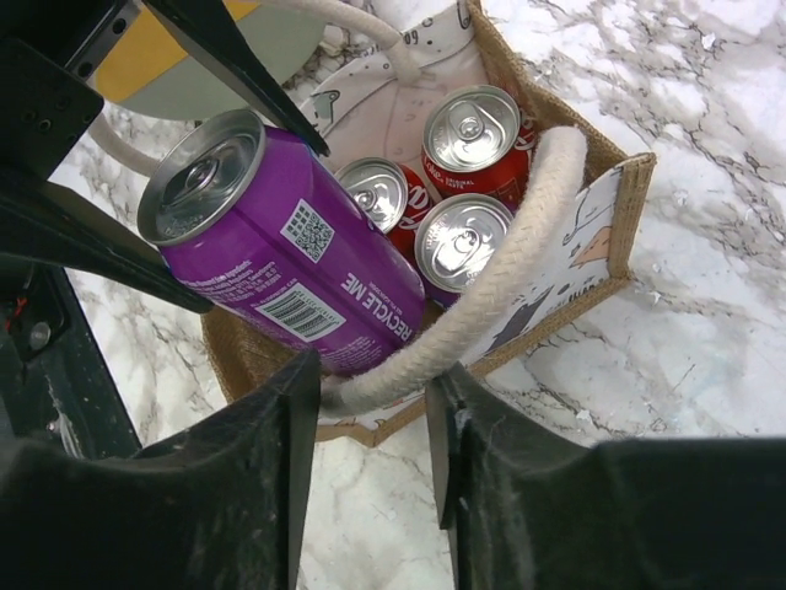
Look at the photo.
Q1. gripper to the handle at (504,264): go left or go right?
A1. right

